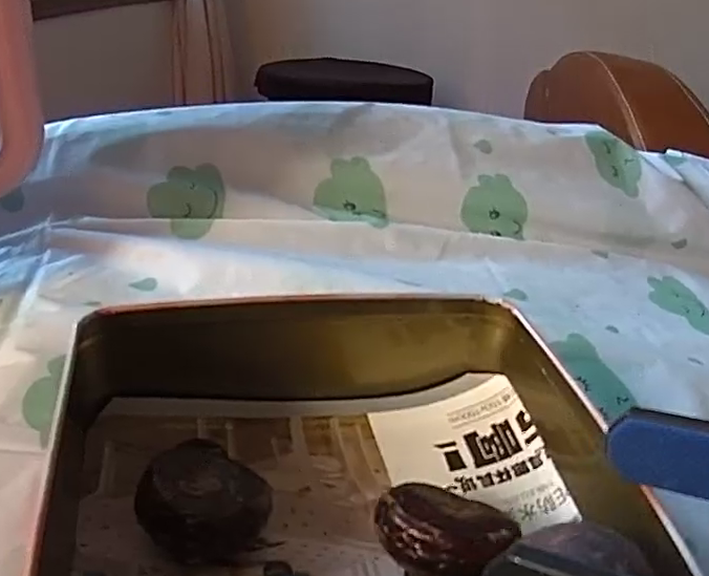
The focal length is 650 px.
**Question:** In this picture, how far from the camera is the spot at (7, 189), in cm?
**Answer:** Looks like 29.6 centimetres.

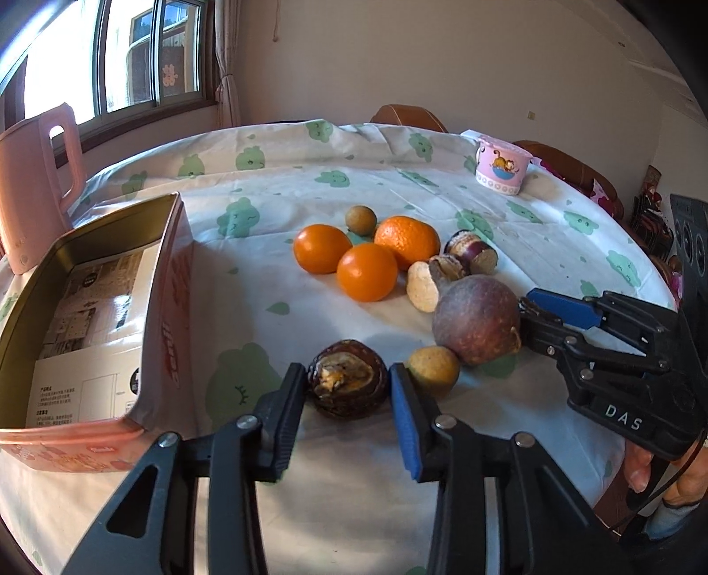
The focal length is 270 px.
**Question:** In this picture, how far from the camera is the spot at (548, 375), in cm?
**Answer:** Looks like 12.8 centimetres.

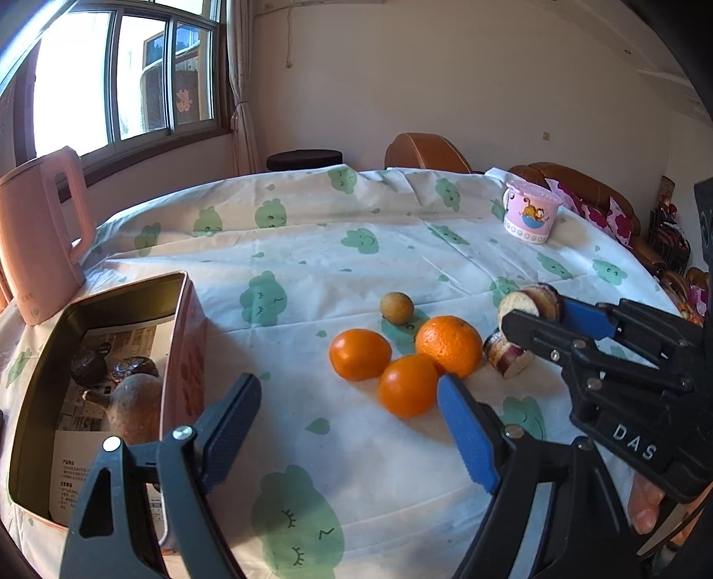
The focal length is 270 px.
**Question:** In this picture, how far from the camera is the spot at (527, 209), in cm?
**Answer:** Looks like 33.6 centimetres.

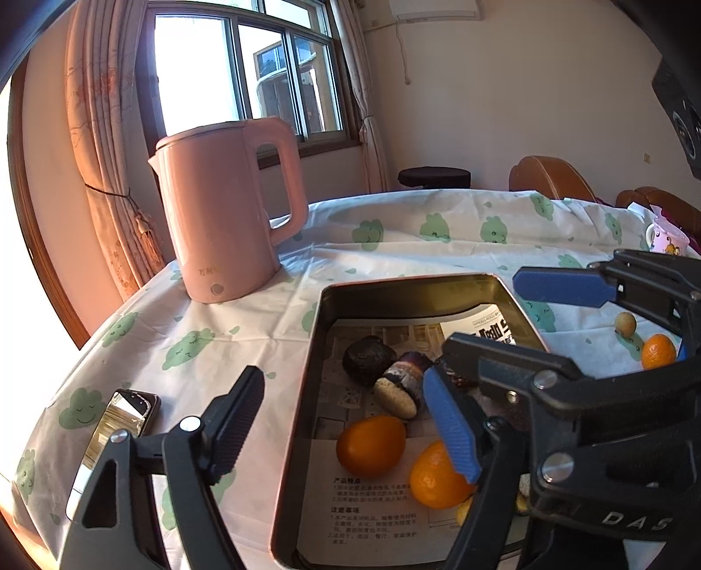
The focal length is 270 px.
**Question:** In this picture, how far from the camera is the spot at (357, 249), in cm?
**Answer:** Looks like 35.3 centimetres.

